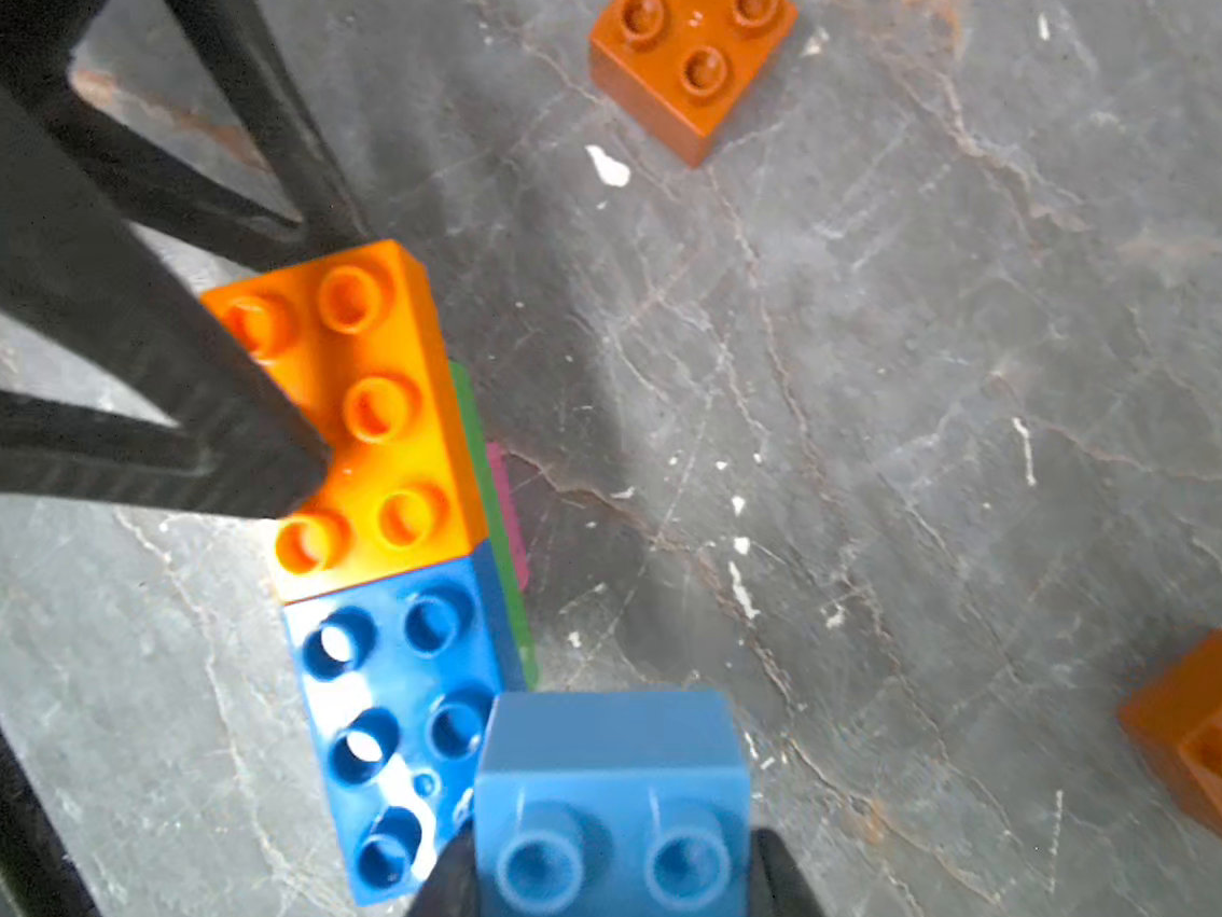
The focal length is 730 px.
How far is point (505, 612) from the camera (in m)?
0.13
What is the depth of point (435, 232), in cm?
16.9
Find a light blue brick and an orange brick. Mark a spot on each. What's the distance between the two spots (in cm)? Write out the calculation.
Light blue brick: at (611, 820), depth ≈ 8.3 cm
Orange brick: at (690, 30), depth ≈ 14.9 cm
Offset across the image ≈ 12.1 cm
Depth offset = 14.9 - 8.3 = 6.6 cm
Total distance = √(offset across the image² + depth offset²) = √(12.1² + 6.6²) = 13.8 cm
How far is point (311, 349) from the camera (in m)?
0.11
